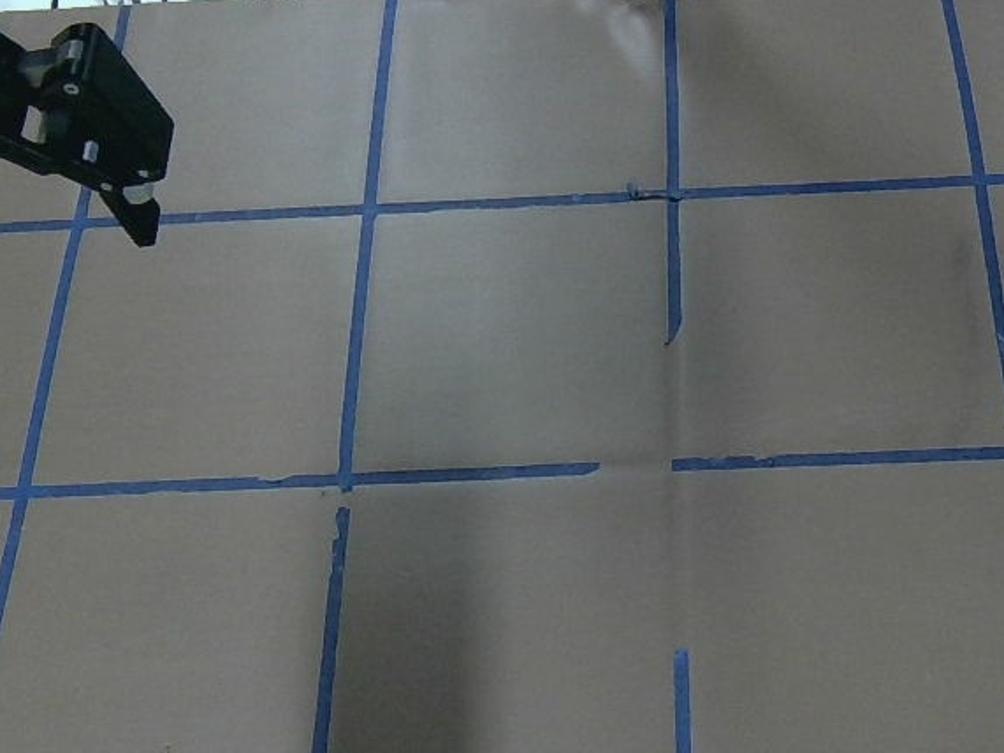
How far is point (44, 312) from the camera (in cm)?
97.1
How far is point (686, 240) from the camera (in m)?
0.960
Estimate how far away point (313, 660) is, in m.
0.837
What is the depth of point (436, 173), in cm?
100.0
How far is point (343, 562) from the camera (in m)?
0.866
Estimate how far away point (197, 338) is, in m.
0.950
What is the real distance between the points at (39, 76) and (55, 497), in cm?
53.0
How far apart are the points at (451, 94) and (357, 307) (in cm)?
21.8
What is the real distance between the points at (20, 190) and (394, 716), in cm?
56.7
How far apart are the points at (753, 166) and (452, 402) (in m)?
0.309
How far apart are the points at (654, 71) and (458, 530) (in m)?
0.438
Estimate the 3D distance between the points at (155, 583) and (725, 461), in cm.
41.3
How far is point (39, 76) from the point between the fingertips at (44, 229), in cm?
10.9
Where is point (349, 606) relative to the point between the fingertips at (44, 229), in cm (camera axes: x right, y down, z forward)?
5.4, 19.5, 31.9
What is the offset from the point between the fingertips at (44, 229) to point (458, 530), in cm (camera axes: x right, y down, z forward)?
12.7, 14.3, 33.6
